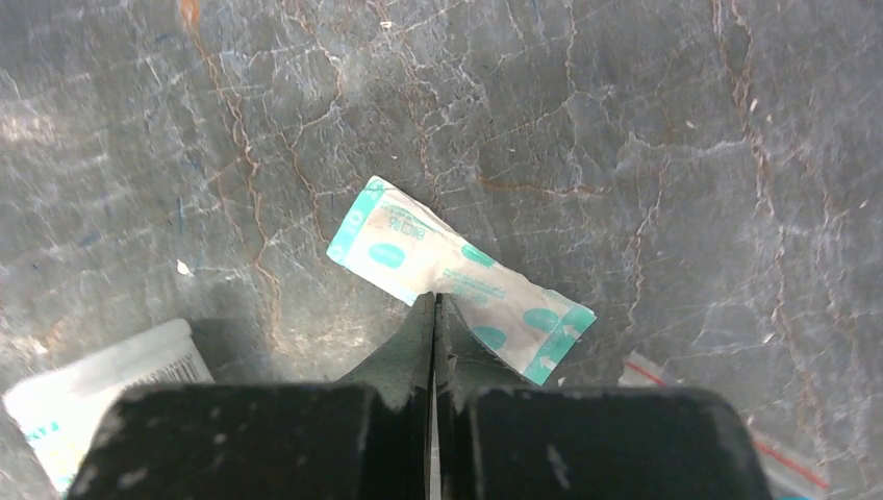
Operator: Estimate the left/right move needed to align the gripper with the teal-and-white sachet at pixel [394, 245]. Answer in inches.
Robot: 0.5 inches to the left
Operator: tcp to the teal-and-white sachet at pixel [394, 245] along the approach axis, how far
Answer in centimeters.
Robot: 1.6 centimeters
